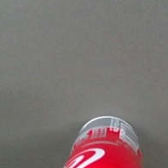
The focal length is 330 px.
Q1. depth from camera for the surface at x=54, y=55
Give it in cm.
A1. approx. 26.1 centimetres

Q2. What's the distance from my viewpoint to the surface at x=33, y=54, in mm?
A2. approx. 263 millimetres

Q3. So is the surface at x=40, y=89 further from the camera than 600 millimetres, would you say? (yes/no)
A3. no

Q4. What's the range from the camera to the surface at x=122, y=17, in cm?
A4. approx. 25.3 centimetres

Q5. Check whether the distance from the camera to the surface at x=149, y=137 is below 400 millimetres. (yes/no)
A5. yes

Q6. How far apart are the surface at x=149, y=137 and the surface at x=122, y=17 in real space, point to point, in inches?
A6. approx. 3.8 inches

